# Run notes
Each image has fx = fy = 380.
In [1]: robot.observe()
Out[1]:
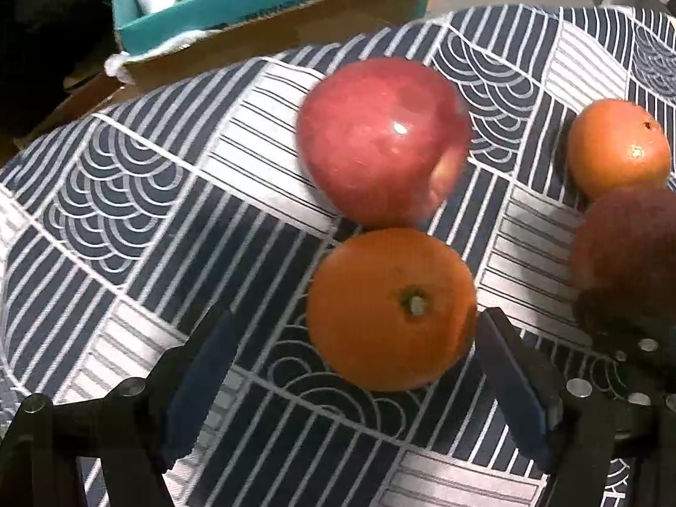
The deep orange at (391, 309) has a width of 0.060 m.
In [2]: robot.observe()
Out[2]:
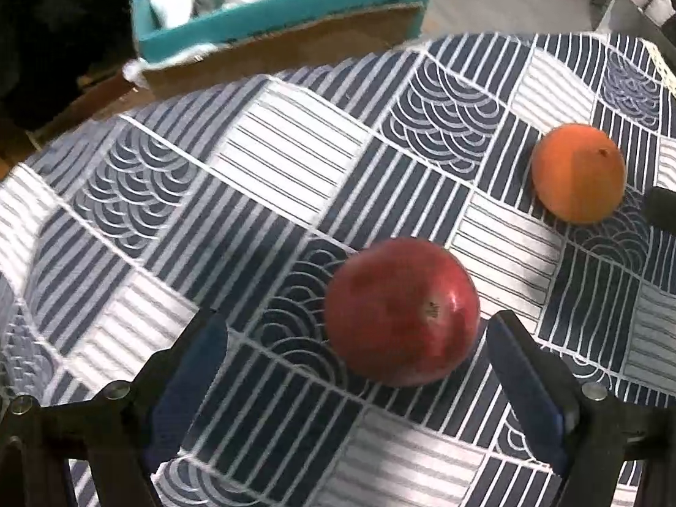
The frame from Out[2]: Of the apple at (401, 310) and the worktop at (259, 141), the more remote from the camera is the worktop.
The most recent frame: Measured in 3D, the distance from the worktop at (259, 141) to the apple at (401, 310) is 0.136 m.
